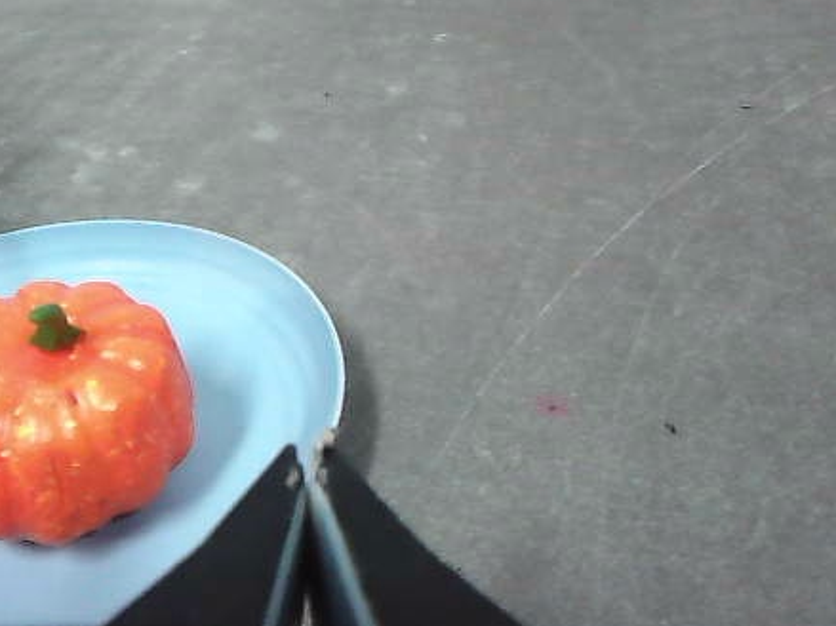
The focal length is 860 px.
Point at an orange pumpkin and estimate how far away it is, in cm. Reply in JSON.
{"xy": [54, 391], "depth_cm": 22.9}
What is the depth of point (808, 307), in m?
0.320
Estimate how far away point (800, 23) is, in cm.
53.0
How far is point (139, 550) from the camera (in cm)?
25.1
